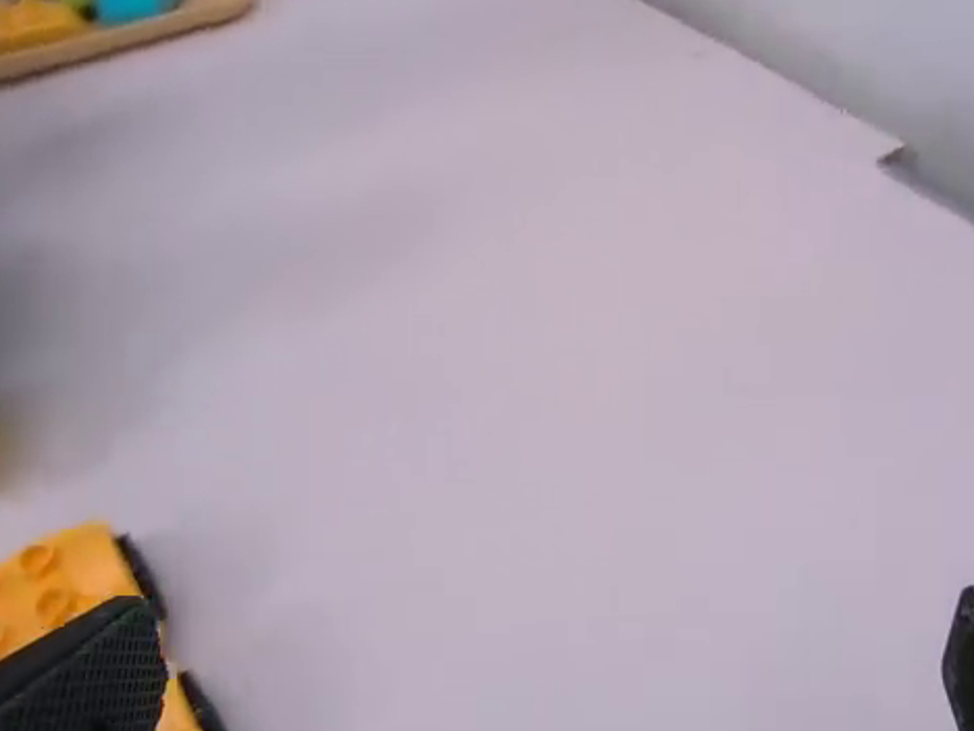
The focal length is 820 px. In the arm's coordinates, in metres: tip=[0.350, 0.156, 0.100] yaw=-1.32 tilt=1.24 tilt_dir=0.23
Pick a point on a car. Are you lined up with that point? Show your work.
Car: at (34, 613)
Going straight down, the gripper lands: below the image
Offset right in the image: about -0.130 m
Offset up in the image: about 0.056 m
Image right, in the arm's axes = (cos(yaw), sin(yaw)) = (cos(-1.32), sin(-1.32)) = (0.248, -0.969)
Image up, in the arm's axes = (-sin(yaw), cos(yaw)) = (0.969, 0.248)
Move = offset right * image right + offset up * image up = -0.130 * (0.248, -0.969) + 0.056 * (0.969, 0.248) = (0.022, 0.140) m
New position = tip + move = (0.350, 0.156) + (0.022, 0.140) = (0.372, 0.296) m
Distance to move = sqrt(0.022^2 + 0.140^2) = 0.142 m
Lined up (within 0.02 m)? 0.142 >= 0.02, so no
